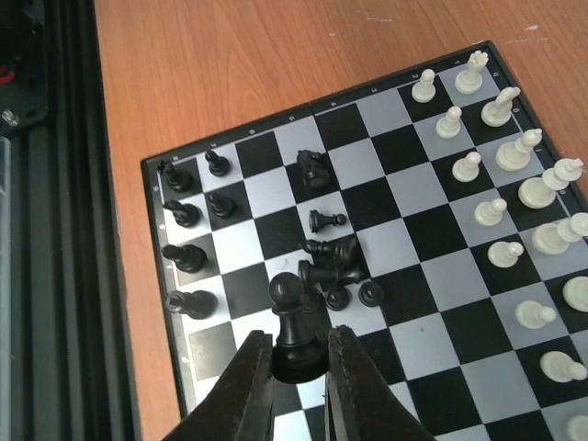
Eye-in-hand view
Which is closest to the camera between the surface at <118, 33> and the surface at <524, 57>?

The surface at <524, 57>.

Say whether the surface at <462, 187> sits closer to the lens than the surface at <258, 55> does.

Yes.

Where along the depth axis is the surface at <50, 197>, counting from the camera?

310 mm.

